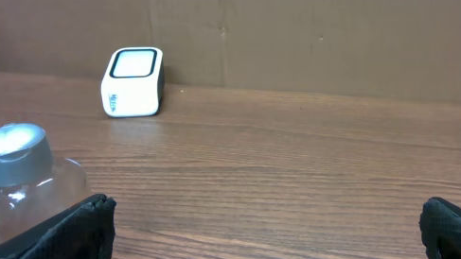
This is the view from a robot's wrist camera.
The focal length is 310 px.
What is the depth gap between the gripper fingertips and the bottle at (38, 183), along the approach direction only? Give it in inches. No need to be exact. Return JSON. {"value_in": 3}
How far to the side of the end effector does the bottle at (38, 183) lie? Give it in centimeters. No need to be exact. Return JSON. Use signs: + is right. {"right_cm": -14}
